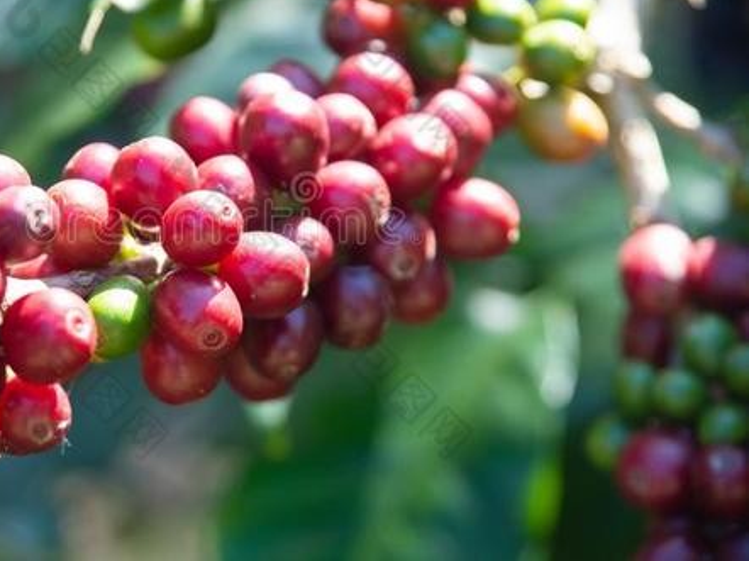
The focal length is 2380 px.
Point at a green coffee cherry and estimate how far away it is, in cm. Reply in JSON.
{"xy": [121, 316], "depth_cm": 34.7}
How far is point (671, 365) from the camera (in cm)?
43.2
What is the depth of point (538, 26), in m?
0.434
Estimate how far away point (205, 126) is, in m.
0.390
